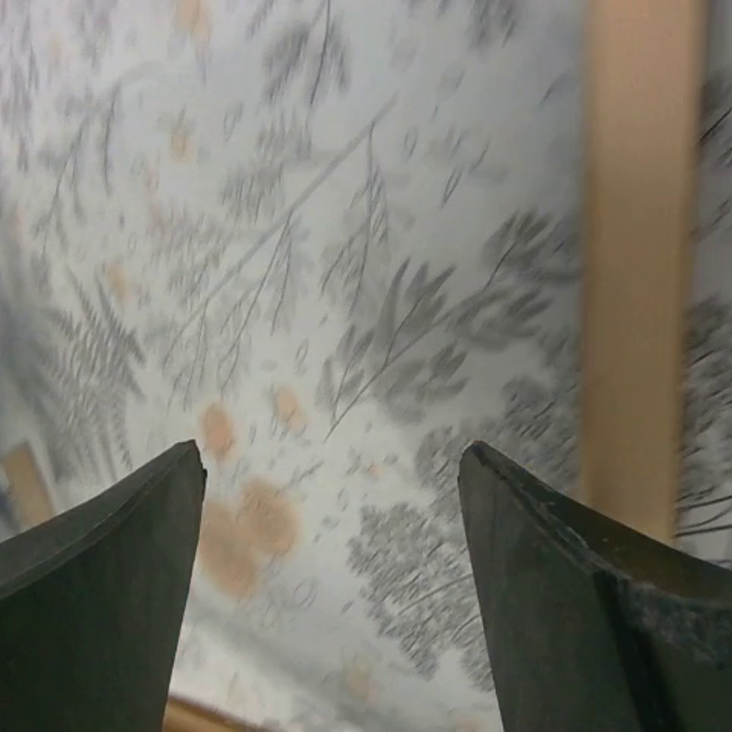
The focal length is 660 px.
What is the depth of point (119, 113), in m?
0.247
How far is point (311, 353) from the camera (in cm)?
20.9
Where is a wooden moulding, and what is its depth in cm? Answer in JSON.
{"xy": [644, 69], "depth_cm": 12.4}
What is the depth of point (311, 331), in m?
0.206
